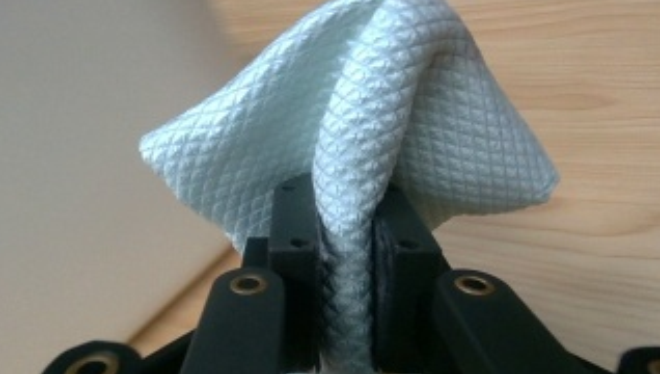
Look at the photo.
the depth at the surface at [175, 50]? 6.3 inches
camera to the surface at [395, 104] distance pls 3.4 inches
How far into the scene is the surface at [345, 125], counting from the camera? 3.4 inches
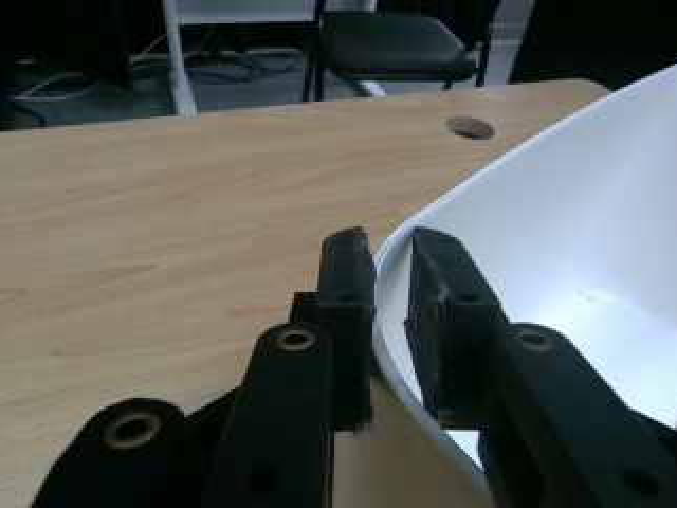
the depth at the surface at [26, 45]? 66.3 inches
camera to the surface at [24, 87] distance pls 67.9 inches
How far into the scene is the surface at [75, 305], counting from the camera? 10.4 inches
